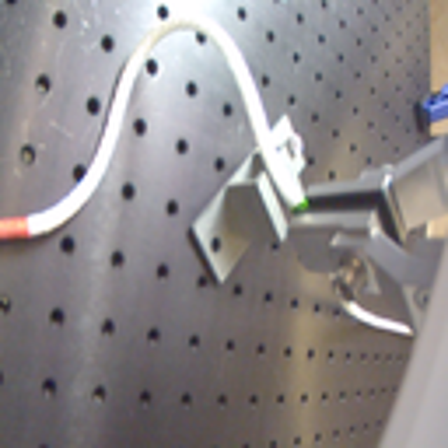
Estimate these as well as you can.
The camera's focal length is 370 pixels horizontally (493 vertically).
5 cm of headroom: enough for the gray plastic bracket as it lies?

yes

